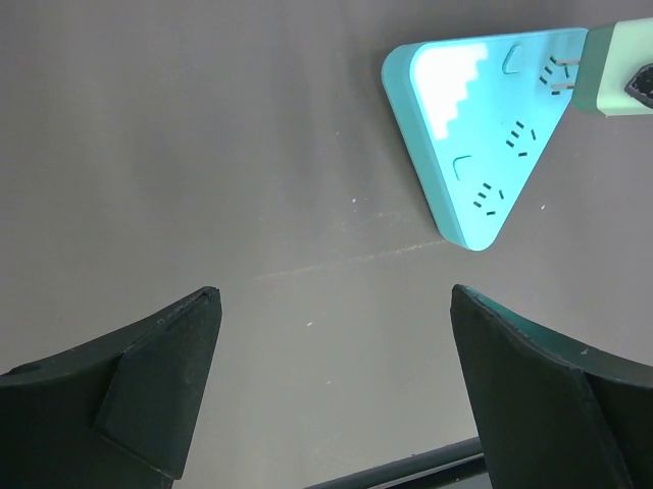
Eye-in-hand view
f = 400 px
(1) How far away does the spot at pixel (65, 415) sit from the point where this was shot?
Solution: approximately 0.066m
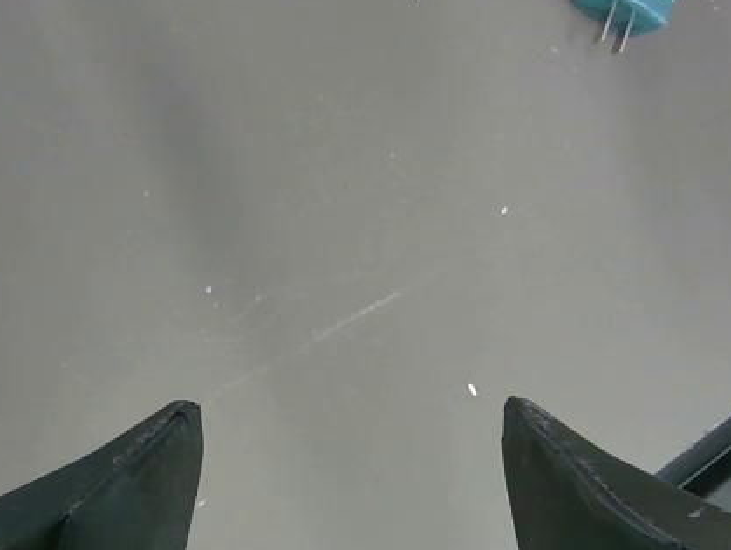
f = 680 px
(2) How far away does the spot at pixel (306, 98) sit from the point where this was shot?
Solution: approximately 0.288m
